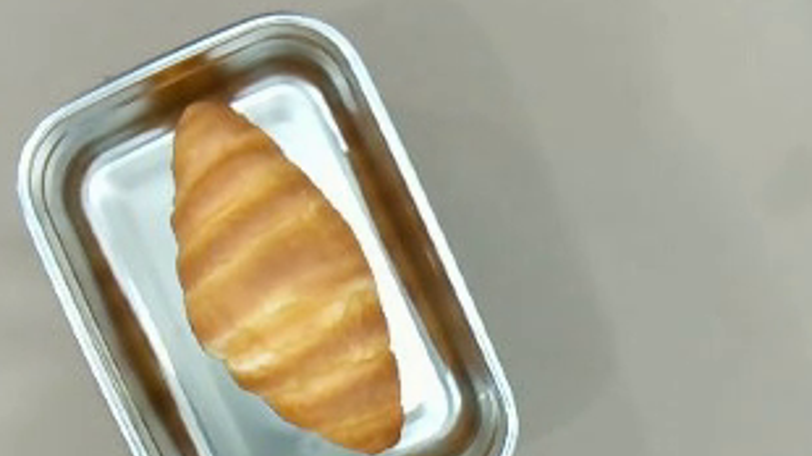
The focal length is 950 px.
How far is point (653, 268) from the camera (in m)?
0.387
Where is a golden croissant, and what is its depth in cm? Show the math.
Position in the image: (276, 279)
Endpoints: (216, 104), (327, 437)
Apparent size = √((327 - 216)² + (437 - 104)²) = 351 px
Real size ≈ 13.1 cm
Depth = focal length · real size / apparent size = 950 · 13.1 / 351 = 35.5 cm
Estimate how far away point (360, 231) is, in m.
0.371
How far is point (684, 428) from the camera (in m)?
0.394
